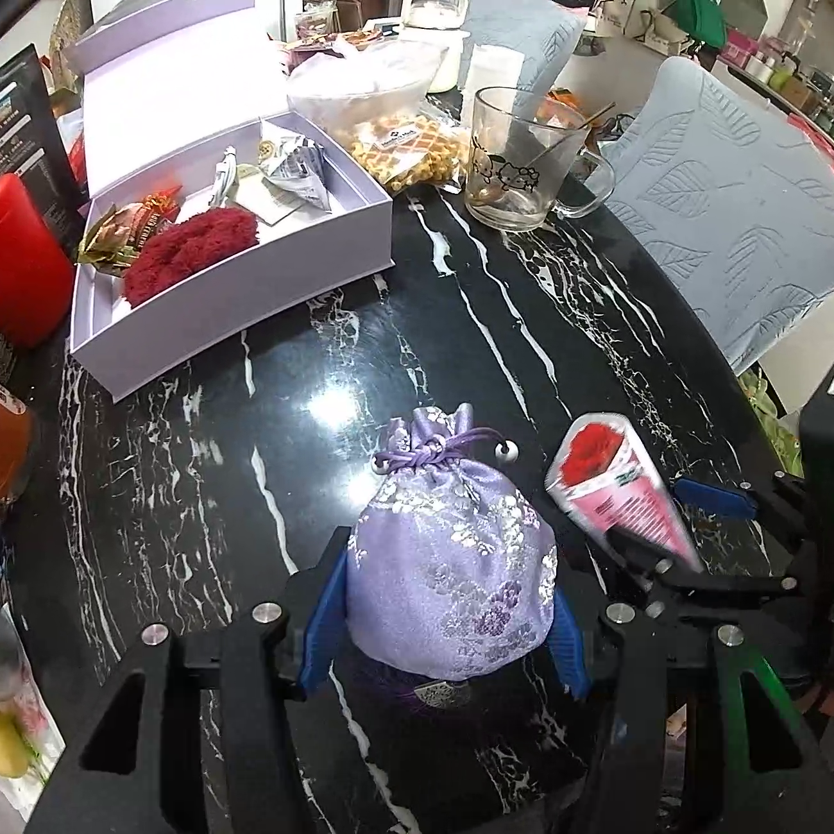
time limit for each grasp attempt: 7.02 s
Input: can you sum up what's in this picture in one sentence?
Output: a black gripper with blue pads is around a purple floral drawstring pouch on a dark marbled table, with an open box, snacks, a glass mug and covered chairs further back.
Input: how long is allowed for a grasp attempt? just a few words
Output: 7.02 s per attempt
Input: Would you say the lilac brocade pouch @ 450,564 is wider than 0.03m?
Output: yep
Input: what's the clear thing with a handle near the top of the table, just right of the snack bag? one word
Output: mug
